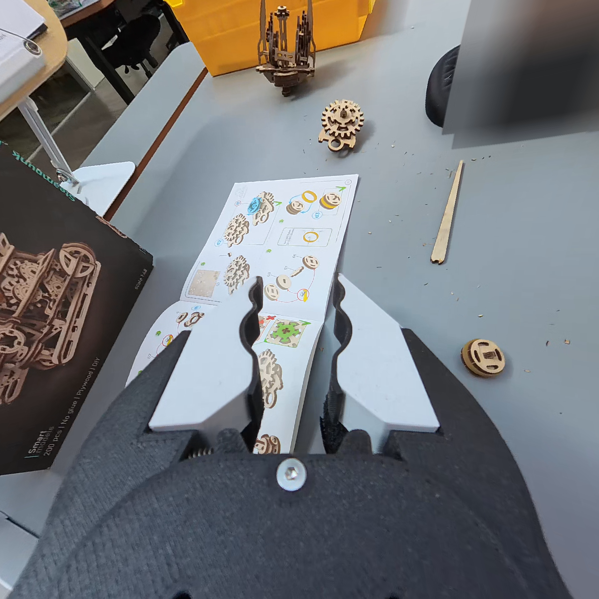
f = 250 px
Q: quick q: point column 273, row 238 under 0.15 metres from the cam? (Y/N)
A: N
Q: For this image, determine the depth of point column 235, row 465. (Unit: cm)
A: around 5.2 centimetres
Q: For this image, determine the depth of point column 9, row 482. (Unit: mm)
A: around 203 millimetres
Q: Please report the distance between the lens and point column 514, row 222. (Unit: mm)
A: around 180 millimetres
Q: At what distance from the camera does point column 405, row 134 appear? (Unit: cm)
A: around 25.1 centimetres
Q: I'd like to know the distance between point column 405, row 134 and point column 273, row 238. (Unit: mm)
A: around 170 millimetres
